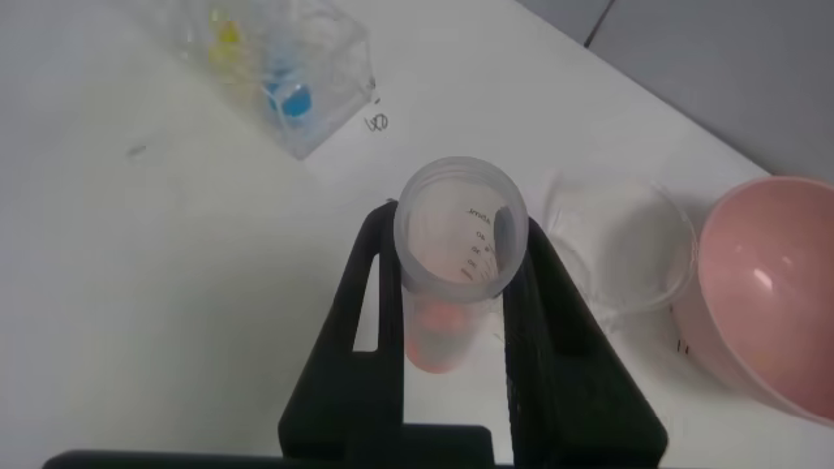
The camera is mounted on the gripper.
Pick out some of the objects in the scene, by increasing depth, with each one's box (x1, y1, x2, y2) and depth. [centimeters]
pink bowl: [675, 177, 834, 426]; 30.0 cm
clear plastic cup: [543, 168, 697, 332]; 32.5 cm

